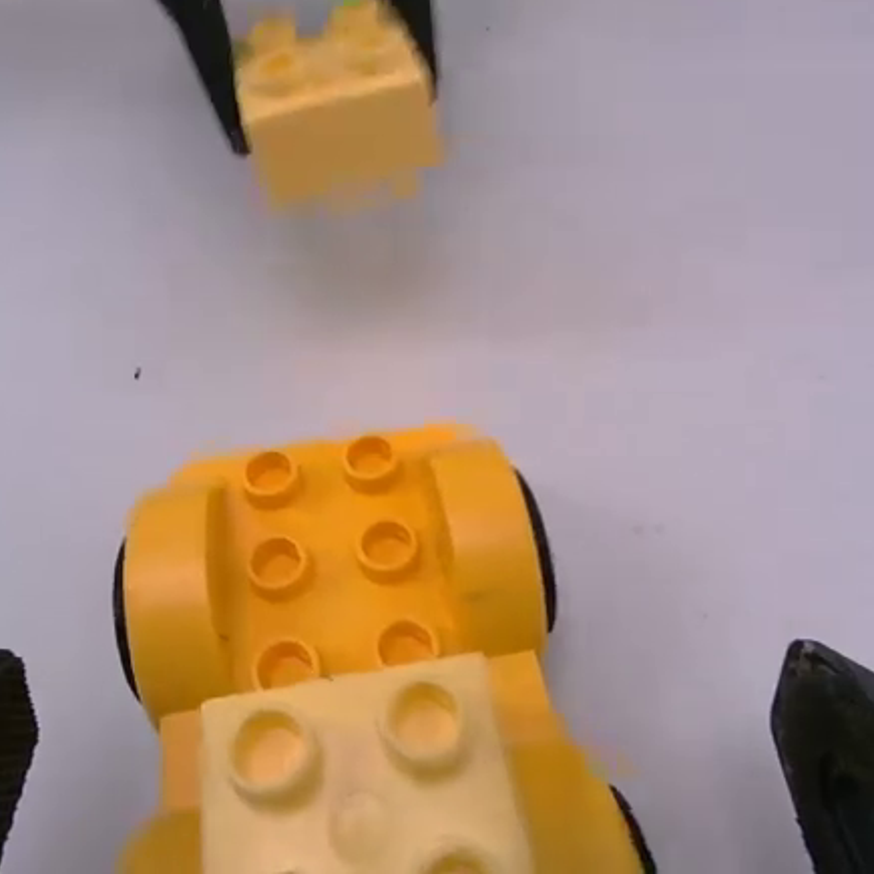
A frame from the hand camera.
Input: To point the jaws dead-on at the studded yellow block at x=304, y=561, how much should they move horizontally and vertically in the tool frame (centimetres)?
Output: left by 1.4 cm, up by 0.3 cm
